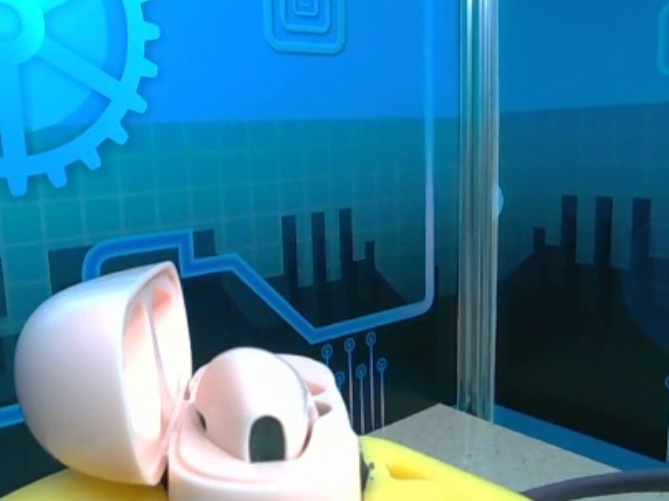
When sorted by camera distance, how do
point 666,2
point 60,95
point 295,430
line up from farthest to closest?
point 666,2, point 60,95, point 295,430

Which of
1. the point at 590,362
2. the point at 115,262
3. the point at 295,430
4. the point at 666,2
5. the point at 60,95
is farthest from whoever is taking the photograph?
the point at 590,362

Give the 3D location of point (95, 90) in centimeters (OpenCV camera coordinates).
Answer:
(-21.9, -14.7, 56.7)

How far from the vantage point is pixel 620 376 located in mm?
824

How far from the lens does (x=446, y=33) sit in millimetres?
870

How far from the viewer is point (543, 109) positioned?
844 mm

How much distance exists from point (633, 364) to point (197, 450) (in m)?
0.836

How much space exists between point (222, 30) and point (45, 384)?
0.638m

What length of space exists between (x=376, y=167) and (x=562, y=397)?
15.38 inches

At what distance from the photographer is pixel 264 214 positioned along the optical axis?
0.708 metres

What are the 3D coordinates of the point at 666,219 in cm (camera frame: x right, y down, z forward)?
(36.6, -3.5, 75.8)

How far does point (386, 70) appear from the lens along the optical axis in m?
0.808

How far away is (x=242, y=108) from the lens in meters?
0.675

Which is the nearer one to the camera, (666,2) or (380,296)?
(666,2)

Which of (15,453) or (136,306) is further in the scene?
(15,453)

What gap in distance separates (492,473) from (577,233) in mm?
311

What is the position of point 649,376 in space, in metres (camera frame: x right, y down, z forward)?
(0.365, 0.147, 0.797)

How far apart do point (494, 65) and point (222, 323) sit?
1.648 feet

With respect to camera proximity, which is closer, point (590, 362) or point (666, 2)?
point (666, 2)

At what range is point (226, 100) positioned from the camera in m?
0.661

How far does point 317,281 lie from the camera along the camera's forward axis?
0.768 metres

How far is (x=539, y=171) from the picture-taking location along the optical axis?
0.862 m

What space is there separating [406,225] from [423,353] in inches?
7.19
